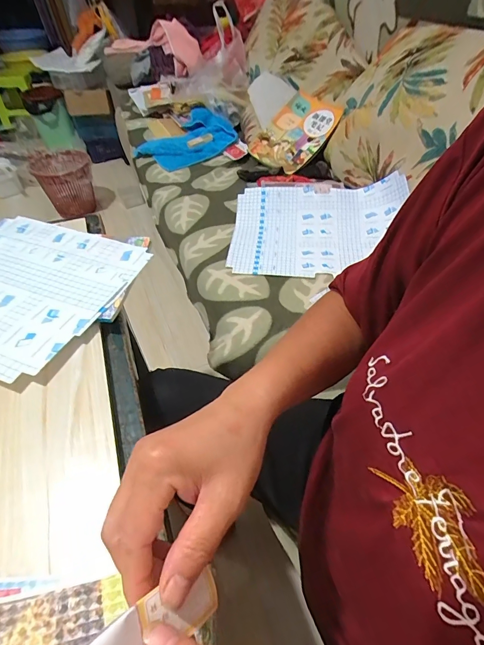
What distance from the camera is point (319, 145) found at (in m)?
1.042

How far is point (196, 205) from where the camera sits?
943 mm

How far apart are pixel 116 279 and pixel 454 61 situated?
0.860 m

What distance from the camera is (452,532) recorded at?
180 millimetres

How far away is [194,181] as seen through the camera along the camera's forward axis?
3.356 feet

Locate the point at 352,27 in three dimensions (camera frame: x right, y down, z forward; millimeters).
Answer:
(352, -943, 1104)

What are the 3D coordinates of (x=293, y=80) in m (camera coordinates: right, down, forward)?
(0.176, -0.824, 1.176)

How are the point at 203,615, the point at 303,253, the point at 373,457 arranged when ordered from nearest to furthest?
1. the point at 203,615
2. the point at 373,457
3. the point at 303,253

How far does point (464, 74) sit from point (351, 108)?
0.292m

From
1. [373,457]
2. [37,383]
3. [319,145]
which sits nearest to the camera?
[373,457]

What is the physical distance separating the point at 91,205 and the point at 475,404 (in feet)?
6.237

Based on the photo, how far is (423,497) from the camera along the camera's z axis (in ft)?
0.652

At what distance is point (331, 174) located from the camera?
3.296ft

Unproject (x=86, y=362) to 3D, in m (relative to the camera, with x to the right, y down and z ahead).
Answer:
(-0.187, 0.048, 0.414)

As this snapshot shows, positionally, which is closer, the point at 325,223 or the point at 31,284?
the point at 31,284

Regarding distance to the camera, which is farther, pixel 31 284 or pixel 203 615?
pixel 31 284

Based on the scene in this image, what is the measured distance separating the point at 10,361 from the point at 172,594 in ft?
1.085

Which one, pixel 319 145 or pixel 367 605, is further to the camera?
pixel 319 145

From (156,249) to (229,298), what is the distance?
1.110 metres

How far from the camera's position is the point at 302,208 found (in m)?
0.867

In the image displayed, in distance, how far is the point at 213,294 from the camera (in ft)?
2.378

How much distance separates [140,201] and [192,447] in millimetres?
1794

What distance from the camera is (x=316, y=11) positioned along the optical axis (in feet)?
3.845
